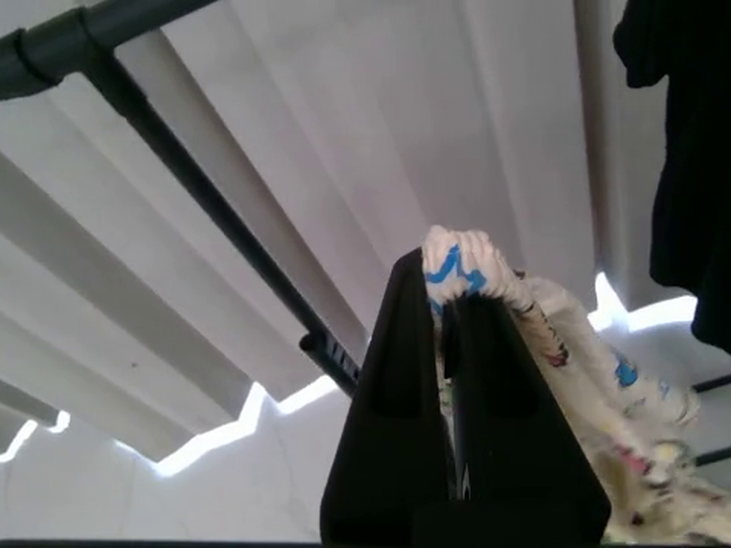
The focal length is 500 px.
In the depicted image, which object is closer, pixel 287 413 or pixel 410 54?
pixel 410 54

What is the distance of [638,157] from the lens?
919 mm

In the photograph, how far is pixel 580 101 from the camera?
875mm

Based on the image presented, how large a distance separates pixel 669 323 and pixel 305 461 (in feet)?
3.178

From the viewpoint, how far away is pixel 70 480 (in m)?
1.504

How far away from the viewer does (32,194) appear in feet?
2.913

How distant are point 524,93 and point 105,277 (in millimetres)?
906

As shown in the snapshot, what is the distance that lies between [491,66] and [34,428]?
5.762 ft

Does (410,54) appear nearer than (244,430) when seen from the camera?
Yes

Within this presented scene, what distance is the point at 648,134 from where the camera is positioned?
878mm

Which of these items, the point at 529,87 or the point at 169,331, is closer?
the point at 529,87

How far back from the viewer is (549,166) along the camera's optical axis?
0.993m

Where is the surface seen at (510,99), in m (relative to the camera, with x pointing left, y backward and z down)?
(-0.262, -0.872, -0.312)

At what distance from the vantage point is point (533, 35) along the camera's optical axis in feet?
2.583

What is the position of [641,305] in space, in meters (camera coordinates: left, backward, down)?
(-0.695, -1.198, 0.079)

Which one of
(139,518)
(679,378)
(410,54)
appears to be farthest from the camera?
(139,518)

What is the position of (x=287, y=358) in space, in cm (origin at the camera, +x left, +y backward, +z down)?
(20.3, -131.3, 22.4)

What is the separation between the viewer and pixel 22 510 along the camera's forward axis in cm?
150.2

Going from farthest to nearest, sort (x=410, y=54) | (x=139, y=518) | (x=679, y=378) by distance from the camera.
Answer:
(x=139, y=518), (x=679, y=378), (x=410, y=54)

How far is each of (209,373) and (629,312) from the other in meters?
1.087

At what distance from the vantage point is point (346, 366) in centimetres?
64.7

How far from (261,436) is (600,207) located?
104.5 centimetres

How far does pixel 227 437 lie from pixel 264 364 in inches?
10.73
